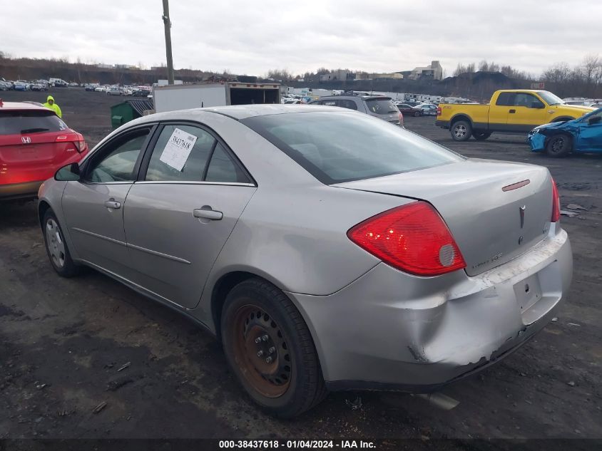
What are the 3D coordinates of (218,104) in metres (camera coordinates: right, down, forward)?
(-2.55, -3.75, 14.51)

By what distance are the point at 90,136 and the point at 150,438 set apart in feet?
63.5

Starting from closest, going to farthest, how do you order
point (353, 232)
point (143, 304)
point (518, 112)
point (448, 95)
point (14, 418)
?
1. point (353, 232)
2. point (14, 418)
3. point (143, 304)
4. point (518, 112)
5. point (448, 95)

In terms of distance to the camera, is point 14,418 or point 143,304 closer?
point 14,418

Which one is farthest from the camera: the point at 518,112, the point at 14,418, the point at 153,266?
the point at 518,112

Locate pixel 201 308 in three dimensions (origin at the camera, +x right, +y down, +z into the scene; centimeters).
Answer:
(-60, 50, 283)

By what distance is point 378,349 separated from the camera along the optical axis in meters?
2.01

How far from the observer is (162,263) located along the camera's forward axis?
3038 mm

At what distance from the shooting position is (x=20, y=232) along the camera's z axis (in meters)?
6.32

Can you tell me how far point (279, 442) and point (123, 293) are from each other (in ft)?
7.97

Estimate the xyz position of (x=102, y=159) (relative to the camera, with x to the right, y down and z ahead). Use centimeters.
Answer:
(-162, -54, 383)

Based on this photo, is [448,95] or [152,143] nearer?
[152,143]

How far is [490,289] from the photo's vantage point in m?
2.10

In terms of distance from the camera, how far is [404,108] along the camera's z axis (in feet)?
134

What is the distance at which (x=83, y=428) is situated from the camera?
8.14 feet

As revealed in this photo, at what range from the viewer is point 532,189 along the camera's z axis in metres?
2.49

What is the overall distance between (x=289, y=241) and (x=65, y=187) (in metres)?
2.83

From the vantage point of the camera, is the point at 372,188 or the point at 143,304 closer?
the point at 372,188

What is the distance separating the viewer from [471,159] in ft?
10.9

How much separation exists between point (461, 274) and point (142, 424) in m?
1.82

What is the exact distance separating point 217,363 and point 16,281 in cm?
270

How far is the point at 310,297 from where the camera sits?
6.96 feet

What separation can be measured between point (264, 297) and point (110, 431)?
43.6 inches
